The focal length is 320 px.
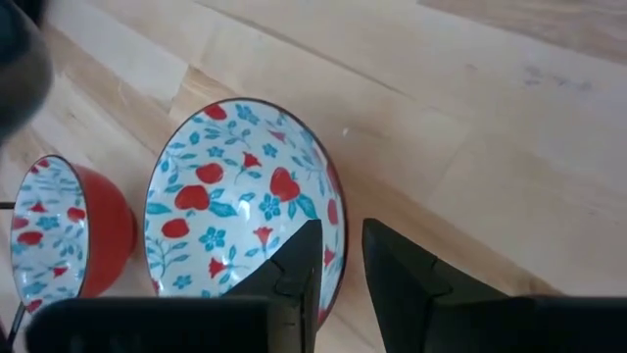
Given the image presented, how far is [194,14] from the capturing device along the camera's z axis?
0.802 ft

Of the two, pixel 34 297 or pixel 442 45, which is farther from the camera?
pixel 34 297

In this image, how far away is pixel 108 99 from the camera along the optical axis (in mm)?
298

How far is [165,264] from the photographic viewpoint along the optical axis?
179mm

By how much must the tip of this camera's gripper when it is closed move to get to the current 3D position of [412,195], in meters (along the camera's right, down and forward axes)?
(0.038, -0.011, 0.049)

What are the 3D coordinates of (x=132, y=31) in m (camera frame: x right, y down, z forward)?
(-0.166, -0.134, 0.284)

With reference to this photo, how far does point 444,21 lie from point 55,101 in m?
0.41

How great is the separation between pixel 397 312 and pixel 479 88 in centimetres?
11.7

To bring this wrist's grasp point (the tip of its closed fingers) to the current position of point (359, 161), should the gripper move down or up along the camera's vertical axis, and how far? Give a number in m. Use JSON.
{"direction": "up", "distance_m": 0.029}

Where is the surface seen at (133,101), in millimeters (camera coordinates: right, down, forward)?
(-160, -69, 278)

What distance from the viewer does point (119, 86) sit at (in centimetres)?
29.1

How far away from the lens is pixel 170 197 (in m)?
0.18

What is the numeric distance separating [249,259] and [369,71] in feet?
0.42

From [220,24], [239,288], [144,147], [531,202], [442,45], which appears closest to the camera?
[239,288]

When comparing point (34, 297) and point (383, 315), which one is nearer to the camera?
point (383, 315)

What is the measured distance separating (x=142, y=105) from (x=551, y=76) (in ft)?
0.94

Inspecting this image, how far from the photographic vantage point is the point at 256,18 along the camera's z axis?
21.3 cm

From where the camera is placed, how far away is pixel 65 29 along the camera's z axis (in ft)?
1.14

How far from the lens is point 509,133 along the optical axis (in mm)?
139

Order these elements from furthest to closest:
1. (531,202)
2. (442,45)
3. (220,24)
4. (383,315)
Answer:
(220,24), (442,45), (531,202), (383,315)

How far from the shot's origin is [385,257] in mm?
81

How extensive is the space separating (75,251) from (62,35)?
0.25 m

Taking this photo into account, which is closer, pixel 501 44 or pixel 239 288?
pixel 239 288

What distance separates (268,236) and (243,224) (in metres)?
0.02

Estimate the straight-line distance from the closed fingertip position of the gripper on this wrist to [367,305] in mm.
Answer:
76

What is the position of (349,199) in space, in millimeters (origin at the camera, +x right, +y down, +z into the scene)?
(18, 11, 175)

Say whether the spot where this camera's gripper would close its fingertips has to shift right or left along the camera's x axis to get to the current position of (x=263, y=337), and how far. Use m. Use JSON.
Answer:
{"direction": "left", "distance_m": 0.016}
